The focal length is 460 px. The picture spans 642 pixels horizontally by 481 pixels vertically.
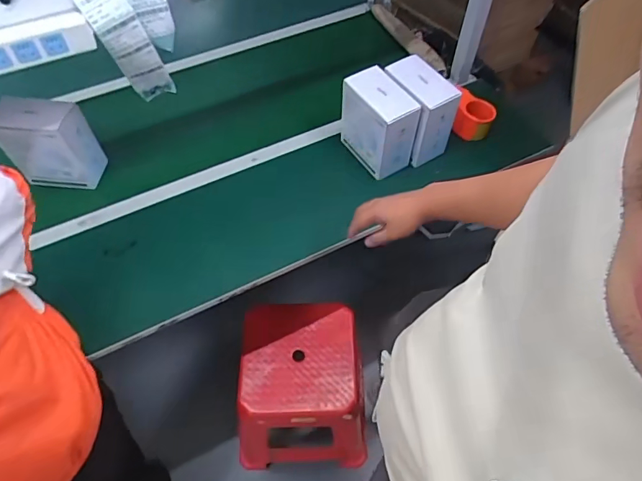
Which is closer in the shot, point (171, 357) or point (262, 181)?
point (262, 181)

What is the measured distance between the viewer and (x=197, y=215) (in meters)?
1.095

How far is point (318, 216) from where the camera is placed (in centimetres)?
115.6

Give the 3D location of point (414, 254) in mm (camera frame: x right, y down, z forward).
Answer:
(309, 46, 1518)

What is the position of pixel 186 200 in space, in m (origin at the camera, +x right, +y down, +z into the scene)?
(-0.321, -0.096, 1.094)

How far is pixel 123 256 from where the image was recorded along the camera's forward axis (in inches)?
40.98

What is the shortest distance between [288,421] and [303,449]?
0.328 metres

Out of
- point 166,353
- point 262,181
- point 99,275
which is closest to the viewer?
point 99,275

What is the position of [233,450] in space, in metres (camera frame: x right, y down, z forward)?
(-0.288, 0.691, 1.503)

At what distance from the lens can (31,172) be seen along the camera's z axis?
1.100 meters

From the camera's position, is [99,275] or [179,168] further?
[179,168]

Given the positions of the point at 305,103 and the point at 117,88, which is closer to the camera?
the point at 117,88

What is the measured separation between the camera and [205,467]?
4.807 ft

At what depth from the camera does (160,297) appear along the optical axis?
3.520 feet

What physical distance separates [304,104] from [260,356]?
76.3 centimetres

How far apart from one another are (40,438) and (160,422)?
0.805 meters

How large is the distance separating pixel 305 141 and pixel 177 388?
0.850 metres

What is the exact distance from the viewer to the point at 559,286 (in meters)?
0.307

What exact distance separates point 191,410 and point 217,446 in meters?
0.161

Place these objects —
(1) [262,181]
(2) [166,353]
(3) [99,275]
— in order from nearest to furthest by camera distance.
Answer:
(3) [99,275] < (1) [262,181] < (2) [166,353]

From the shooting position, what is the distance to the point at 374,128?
1.028m

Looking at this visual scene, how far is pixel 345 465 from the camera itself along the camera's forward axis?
1.512 m

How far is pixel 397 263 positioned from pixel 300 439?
626 mm
